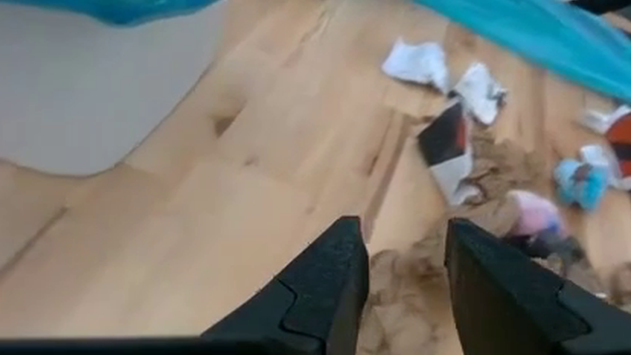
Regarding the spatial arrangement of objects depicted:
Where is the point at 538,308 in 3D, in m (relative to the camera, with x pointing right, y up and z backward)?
(0.030, -0.018, -0.064)

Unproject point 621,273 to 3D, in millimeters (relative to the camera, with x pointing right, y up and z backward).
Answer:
(237, -75, -363)

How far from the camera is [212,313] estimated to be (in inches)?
11.33

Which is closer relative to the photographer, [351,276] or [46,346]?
[46,346]

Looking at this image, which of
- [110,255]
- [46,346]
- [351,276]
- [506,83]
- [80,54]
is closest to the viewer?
[46,346]

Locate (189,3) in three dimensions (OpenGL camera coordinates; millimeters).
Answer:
(-53, 74, -213)

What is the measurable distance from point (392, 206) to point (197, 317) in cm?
16.2

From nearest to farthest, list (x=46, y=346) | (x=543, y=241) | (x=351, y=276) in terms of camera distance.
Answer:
(x=46, y=346), (x=351, y=276), (x=543, y=241)

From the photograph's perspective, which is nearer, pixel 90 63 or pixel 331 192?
pixel 90 63

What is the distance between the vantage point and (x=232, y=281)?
303 millimetres

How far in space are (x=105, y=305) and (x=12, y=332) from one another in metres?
0.042

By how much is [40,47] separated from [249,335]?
0.241 meters

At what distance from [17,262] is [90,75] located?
109 mm

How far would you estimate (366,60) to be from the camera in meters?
0.498

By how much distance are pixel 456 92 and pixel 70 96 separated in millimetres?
355

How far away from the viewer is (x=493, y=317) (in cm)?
7.6

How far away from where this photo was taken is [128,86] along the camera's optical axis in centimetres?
30.7

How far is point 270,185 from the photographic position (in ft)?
1.177

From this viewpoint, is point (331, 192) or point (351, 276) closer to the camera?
point (351, 276)

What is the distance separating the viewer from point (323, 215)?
13.85 inches

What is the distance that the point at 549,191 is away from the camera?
43.0 centimetres

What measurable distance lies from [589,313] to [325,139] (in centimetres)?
34.7

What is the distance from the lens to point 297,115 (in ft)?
1.365
